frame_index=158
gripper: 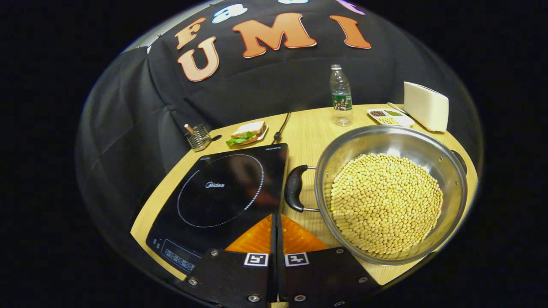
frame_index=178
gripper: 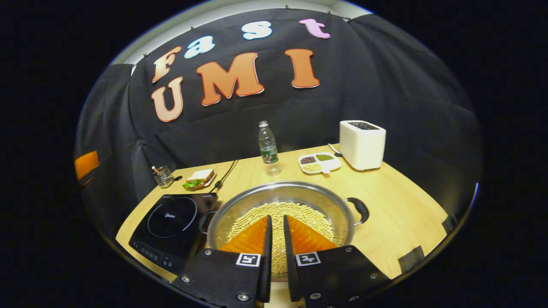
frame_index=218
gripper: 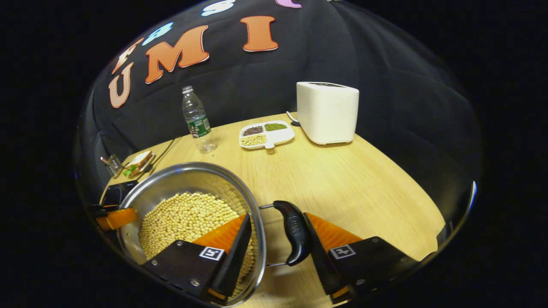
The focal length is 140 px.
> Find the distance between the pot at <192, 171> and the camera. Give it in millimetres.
198 mm
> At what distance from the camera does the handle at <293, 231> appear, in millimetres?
103 mm
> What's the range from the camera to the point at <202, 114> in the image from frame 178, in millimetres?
676 mm
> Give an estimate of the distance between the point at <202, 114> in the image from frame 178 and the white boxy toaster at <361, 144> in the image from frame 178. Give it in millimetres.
794 mm
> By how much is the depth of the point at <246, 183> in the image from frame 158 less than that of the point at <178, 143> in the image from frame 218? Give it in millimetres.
253 mm
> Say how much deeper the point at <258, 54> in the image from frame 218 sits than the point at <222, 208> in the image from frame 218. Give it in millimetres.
256 mm
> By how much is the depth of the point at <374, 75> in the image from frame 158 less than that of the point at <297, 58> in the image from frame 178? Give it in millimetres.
124 mm
